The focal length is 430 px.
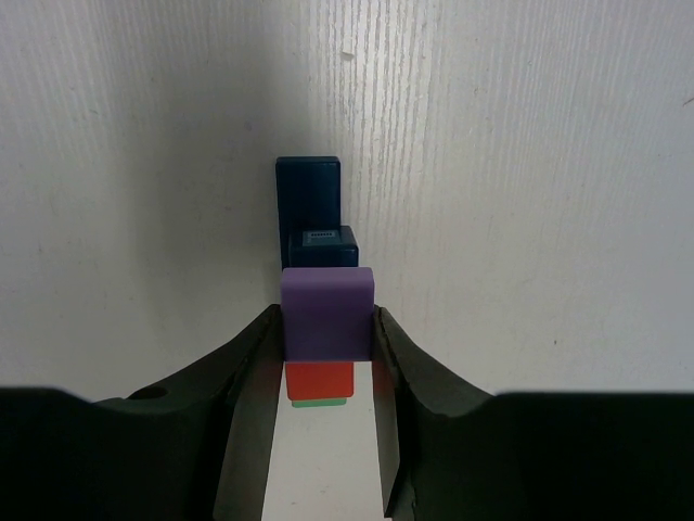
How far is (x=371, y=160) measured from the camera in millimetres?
208

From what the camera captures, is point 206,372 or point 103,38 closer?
point 206,372

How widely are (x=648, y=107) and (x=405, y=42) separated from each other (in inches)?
5.09

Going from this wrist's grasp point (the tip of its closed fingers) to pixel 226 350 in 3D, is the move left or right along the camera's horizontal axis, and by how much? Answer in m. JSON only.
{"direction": "left", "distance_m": 0.022}

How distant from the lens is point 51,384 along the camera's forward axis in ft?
0.795

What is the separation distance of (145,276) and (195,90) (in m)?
0.098

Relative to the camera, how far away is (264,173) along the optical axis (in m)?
0.206

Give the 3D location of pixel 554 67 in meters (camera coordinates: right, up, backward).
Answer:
(0.098, 0.094, -0.199)

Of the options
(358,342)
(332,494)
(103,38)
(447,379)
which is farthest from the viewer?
(332,494)

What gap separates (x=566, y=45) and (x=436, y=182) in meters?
0.085

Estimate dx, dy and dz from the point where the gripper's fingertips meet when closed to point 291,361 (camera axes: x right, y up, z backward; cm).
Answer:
(-1.3, -1.6, 0.4)

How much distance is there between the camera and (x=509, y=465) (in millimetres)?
35

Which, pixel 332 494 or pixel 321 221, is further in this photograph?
pixel 332 494

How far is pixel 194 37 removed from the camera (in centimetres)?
17.9

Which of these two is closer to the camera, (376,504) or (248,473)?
(248,473)

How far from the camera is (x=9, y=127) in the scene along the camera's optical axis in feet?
0.611

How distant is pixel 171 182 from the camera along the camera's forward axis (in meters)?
0.203

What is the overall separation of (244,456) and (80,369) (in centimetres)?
20.1

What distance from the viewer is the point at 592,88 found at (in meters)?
0.204

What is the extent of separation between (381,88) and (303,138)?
43 mm

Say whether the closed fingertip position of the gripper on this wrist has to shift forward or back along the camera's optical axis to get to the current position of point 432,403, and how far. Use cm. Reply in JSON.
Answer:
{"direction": "back", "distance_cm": 8.3}

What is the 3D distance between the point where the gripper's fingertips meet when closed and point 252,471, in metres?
0.063

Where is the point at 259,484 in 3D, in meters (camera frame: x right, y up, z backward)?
(-0.022, -0.055, -0.107)

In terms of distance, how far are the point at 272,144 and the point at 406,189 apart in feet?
0.228

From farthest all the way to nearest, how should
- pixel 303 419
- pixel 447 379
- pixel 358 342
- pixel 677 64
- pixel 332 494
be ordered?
pixel 332 494 → pixel 303 419 → pixel 677 64 → pixel 358 342 → pixel 447 379

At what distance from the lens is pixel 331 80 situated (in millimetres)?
192

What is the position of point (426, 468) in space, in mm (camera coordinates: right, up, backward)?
(11, -27, -56)
